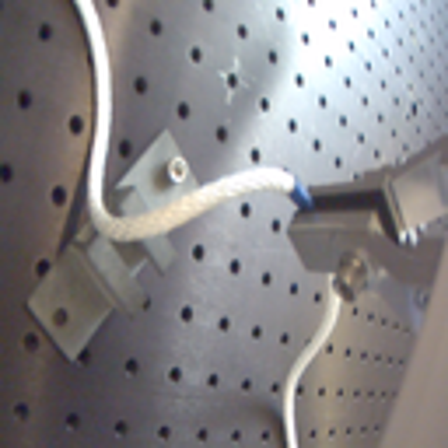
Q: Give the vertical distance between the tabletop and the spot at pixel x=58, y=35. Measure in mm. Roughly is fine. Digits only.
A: 0
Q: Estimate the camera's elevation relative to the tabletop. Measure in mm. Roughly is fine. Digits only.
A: 162
